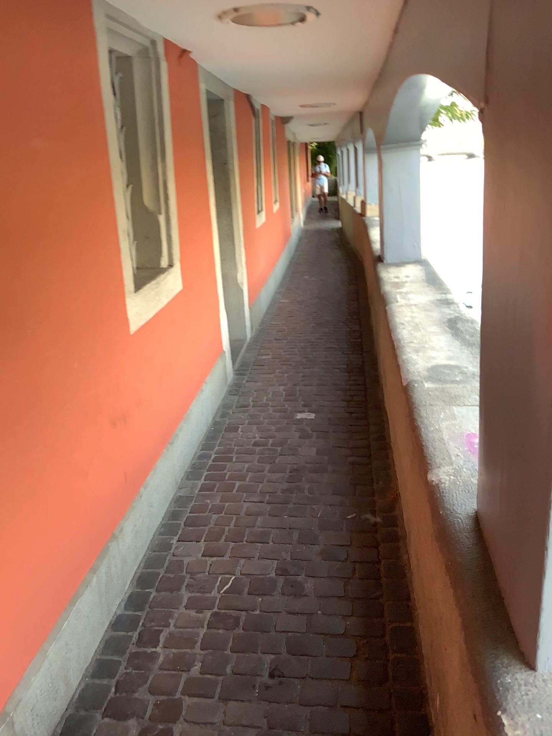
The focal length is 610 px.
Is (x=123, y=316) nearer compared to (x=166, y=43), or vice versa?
(x=123, y=316)

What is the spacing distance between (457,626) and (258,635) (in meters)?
0.92

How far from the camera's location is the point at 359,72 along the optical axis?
13.3ft

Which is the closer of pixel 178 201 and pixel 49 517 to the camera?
pixel 49 517

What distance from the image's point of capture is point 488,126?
3.48 ft

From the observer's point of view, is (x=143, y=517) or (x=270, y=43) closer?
(x=143, y=517)

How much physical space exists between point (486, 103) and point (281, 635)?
157 centimetres

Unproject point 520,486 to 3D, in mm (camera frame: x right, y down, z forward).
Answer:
(391, 193, 985)

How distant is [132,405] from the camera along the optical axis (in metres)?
2.36

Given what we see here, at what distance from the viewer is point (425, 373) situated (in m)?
2.33

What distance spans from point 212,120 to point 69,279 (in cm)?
283

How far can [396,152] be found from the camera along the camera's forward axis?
15.1 feet

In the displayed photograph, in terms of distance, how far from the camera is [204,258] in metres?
3.69

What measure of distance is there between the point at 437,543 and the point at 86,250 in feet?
4.48

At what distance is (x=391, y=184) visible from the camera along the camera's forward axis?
4.65m

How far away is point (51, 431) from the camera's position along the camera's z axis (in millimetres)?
1700

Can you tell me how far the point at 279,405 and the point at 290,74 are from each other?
7.11 ft

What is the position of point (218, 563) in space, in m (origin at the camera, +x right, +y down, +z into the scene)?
(-0.22, 0.73, 2.27)

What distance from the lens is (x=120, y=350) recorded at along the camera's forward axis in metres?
2.26

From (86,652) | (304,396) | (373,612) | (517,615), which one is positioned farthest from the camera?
(304,396)

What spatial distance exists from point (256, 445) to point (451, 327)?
116 cm

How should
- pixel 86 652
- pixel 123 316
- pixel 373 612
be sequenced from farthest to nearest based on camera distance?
pixel 123 316
pixel 373 612
pixel 86 652

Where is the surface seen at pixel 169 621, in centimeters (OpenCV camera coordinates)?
(-35, 83, 199)
